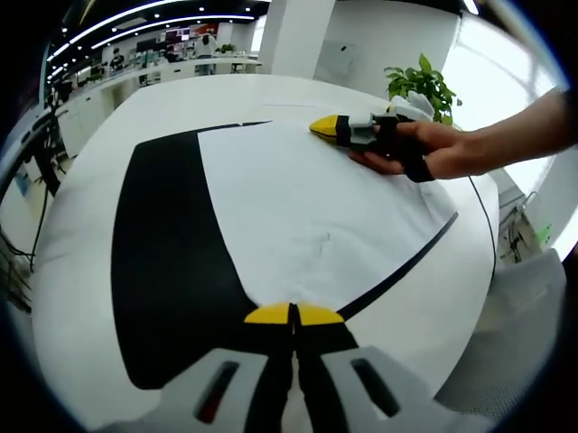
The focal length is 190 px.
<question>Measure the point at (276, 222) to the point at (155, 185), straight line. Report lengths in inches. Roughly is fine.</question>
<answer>6</answer>
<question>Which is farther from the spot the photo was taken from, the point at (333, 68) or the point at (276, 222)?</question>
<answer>point at (333, 68)</answer>
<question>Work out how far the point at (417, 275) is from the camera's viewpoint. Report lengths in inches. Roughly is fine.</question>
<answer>6</answer>
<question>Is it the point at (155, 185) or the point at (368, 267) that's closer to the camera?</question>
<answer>point at (368, 267)</answer>
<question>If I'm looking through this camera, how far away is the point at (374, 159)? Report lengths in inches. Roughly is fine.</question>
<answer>9</answer>
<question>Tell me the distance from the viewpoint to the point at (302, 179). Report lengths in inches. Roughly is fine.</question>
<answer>8</answer>
